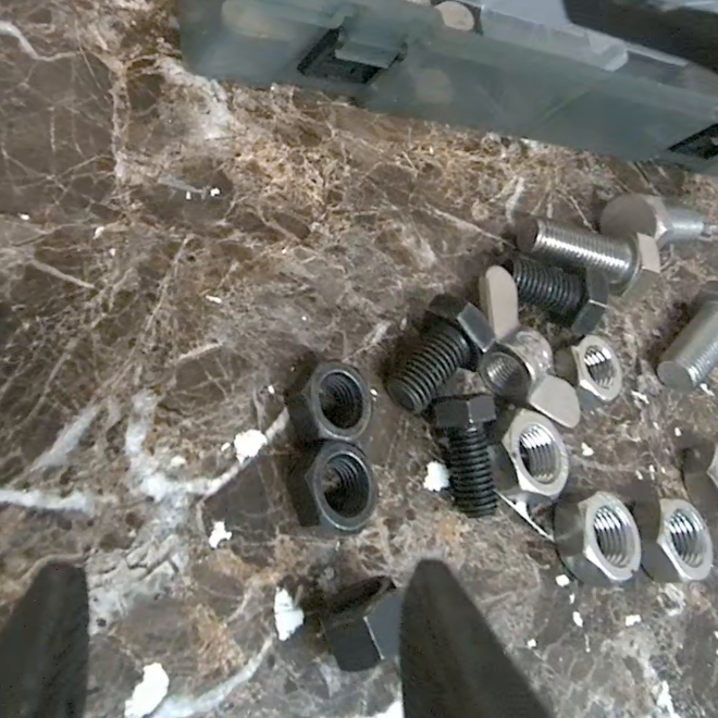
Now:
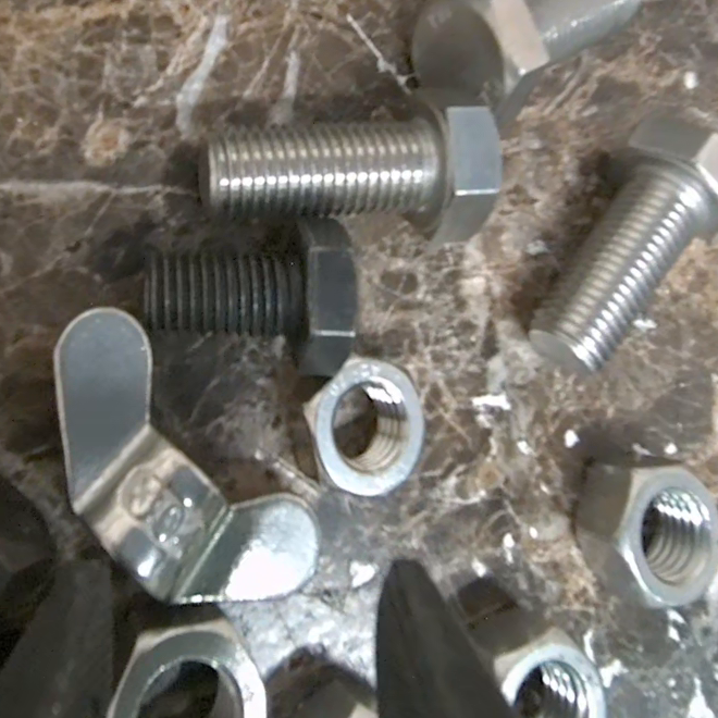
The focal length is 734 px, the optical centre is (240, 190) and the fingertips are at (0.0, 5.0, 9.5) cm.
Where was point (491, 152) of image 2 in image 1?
[655, 258]
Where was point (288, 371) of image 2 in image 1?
[553, 341]
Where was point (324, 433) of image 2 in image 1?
[581, 361]
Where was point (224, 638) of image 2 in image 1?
[552, 425]
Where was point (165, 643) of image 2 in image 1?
[530, 415]
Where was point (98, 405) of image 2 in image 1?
[502, 303]
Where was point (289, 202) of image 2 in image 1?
[567, 256]
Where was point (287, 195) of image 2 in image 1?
[567, 253]
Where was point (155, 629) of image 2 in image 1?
[520, 413]
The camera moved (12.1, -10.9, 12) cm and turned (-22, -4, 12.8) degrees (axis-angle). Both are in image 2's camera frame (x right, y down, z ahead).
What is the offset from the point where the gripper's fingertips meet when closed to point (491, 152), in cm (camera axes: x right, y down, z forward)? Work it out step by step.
Match in image 1: (655, 258)
Lens distortion: small
With the camera's turn undone = (655, 258) rotated by (22, 4, -12.8) degrees = (728, -145)
Disparity in y = -145 - 152 = -297 px
Pixels from centre = -145 - 190 = -335 px
Depth = (focal length · move down - pixels from centre · move ahead) / disparity = (734 · (-10.9) - (-335) · 12) / (-297) = (-8000.6 - (-4020)) / (-297) = -3980.6 / (-297) = 13.4 cm
Right of the camera = (x - centre x) · depth / focal length = (491 - 240) · 13.4 / 734 = 4.6 cm
Down from the camera = (y - centre y) · depth / focal length = (152 - 190) · 13.4 / 734 = -0.7 cm
From the fingertips = (right, down, depth) - fingertips = (4.6, -0.7, 13.4) - (0.0, 5.0, 9.5) = (4.6, -5.7, 3.9) cm
Between the fingers? no
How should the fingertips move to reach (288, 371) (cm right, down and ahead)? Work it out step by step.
Match in image 1: (553, 341)
Lens distortion: small
With the camera's turn undone = (553, 341) rotated by (22, 4, -12.8) degrees = (615, -25)
Disparity in y = -25 - 371 = -396 px
Pixels from centre = -25 - 190 = -215 px
Depth = (focal length · move down - pixels from centre · move ahead) / disparity = (734 · (-10.9) - (-215) · 12) / (-396) = (-8000.6 - (-2580)) / (-396) = -5420.6 / (-396) = 13.7 cm
Right of the camera ≈ 0.9 cm
Down from the camera ≈ 3.2 cm
From the fingertips = (right, down, depth) - fingertips = (0.9, 3.2, 13.7) - (0.0, 5.0, 9.5) = (0.9, -1.8, 4.2) cm
Between the fingers? no
